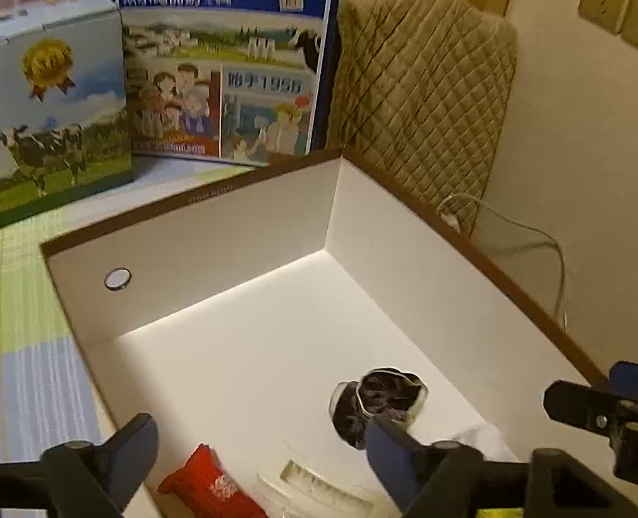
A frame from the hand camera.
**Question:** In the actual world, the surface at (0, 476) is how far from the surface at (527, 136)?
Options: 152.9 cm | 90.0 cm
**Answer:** 90.0 cm

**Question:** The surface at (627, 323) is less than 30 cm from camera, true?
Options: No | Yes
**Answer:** No

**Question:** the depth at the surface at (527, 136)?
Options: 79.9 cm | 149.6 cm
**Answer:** 79.9 cm

